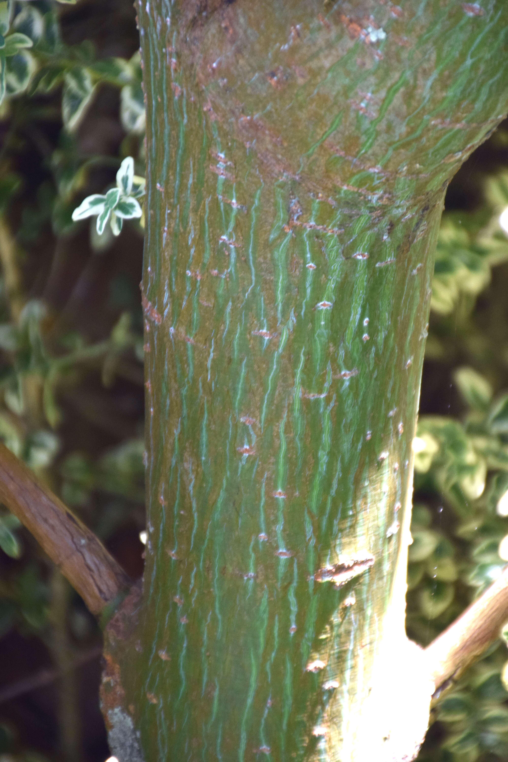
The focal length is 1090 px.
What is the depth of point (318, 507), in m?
0.305
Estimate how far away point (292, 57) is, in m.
0.261
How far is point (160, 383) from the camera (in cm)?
31.4
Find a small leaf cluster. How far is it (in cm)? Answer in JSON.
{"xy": [115, 201], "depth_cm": 37.1}
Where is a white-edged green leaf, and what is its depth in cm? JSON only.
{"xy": [76, 96], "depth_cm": 44.4}
